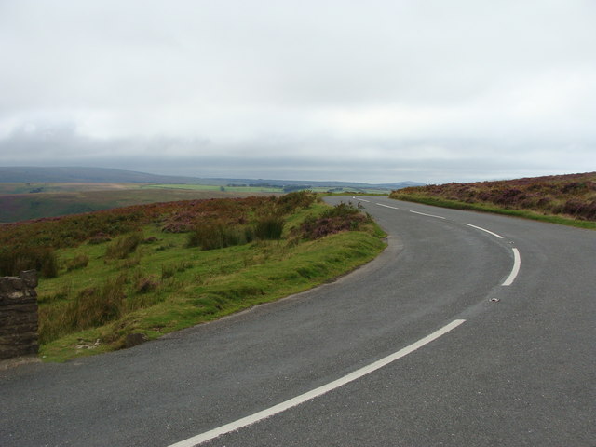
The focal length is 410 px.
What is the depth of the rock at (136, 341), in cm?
628.9
